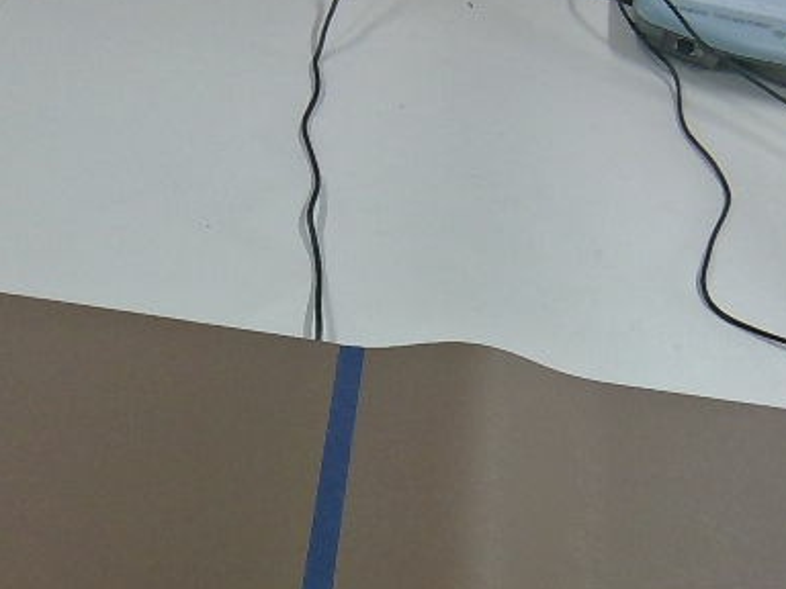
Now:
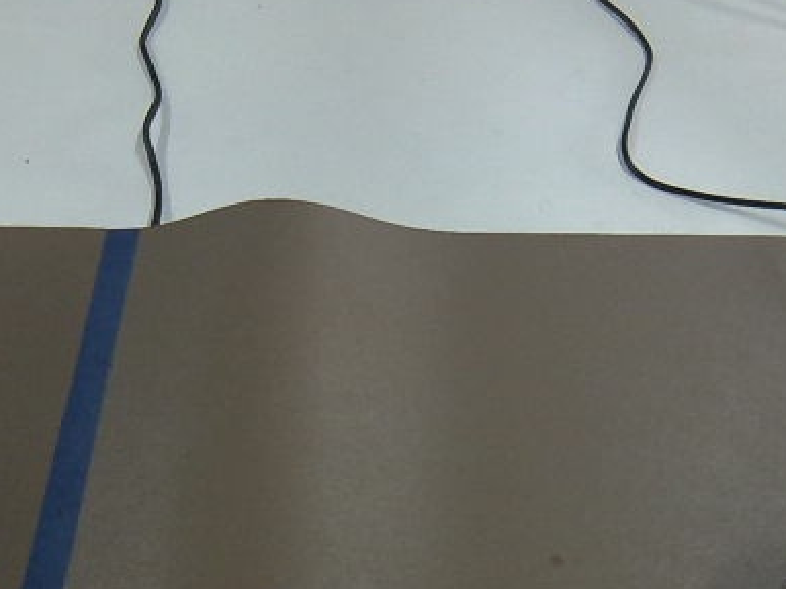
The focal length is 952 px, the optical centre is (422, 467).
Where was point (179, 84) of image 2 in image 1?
[334, 172]
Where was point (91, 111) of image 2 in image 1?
[260, 188]
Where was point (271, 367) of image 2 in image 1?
[467, 478]
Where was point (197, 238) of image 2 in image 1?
[409, 365]
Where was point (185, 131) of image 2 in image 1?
[340, 219]
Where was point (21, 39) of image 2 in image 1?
[200, 111]
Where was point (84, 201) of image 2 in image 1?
[255, 271]
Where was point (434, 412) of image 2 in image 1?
[585, 529]
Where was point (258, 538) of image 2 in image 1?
out of view
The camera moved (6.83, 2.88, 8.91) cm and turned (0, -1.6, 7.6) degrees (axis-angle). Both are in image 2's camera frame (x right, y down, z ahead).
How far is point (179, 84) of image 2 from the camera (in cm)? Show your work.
Match in image 1: (334, 172)
Lens distortion: small
Without the rotation = (334, 172) rotated by (0, 1.6, -7.6) degrees = (323, 185)
Disparity in x = 323 - 179 = 144 px
Pixels from centre = 323 - 422 = -99 px
Depth = (focal length · move right - pixels from centre · move ahead) / disparity = (952 · 6.83 - (-99) · 8.91) / 144 = (6502.16 - (-882.09)) / 144 = 7384.25 / 144 = 51.3 cm
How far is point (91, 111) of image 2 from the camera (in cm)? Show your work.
Match in image 1: (260, 188)
Lens distortion: small
Without the rotation = (260, 188) rotated by (0, 1.6, -7.6) degrees = (252, 211)
Disparity in x = 252 - 91 = 161 px
Pixels from centre = 252 - 422 = -170 px
Depth = (focal length · move right - pixels from centre · move ahead) / disparity = (952 · 6.83 - (-170) · 8.91) / 161 = (6502.16 - (-1514.7)) / 161 = 8016.86 / 161 = 49.8 cm
